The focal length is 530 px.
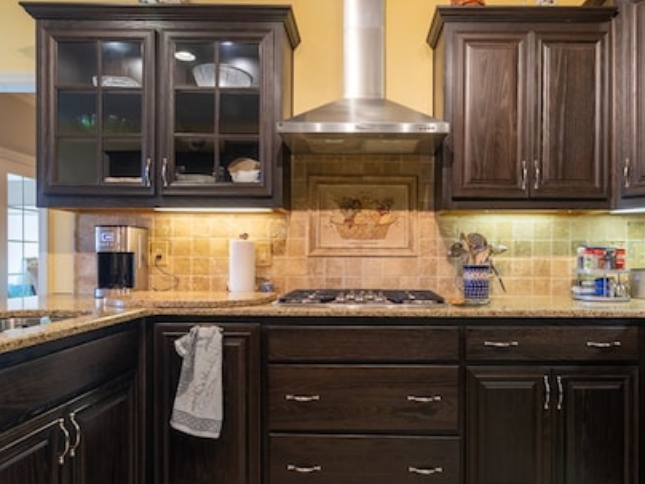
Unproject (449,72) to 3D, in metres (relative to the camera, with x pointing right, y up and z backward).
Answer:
(0.60, 0.79, -2.48)

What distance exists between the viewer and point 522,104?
2.43 m

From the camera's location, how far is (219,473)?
2222mm

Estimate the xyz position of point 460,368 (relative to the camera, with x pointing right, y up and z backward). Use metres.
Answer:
(0.58, -0.53, -2.16)

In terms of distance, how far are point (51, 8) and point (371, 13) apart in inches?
59.0

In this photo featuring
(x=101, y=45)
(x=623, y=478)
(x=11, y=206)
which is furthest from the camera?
(x=11, y=206)

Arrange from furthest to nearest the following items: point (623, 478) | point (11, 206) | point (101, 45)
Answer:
point (11, 206)
point (101, 45)
point (623, 478)

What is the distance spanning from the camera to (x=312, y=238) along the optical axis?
2.85 metres

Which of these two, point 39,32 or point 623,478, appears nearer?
point 623,478

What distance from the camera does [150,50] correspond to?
8.49 ft

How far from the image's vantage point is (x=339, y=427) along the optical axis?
2.20 metres

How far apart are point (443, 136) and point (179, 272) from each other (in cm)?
154

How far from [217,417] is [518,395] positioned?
4.05ft

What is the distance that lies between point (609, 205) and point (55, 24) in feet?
8.93

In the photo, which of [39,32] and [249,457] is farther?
[39,32]

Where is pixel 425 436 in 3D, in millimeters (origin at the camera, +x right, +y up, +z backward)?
(432, -813, -2158)

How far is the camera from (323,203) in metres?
2.85

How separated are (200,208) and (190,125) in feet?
1.31

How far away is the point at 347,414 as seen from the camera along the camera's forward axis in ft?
7.20

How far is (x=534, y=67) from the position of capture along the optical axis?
2.43 m

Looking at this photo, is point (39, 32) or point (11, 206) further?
point (11, 206)

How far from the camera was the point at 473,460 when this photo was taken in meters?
2.12

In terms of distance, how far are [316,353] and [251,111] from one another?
1.20 meters
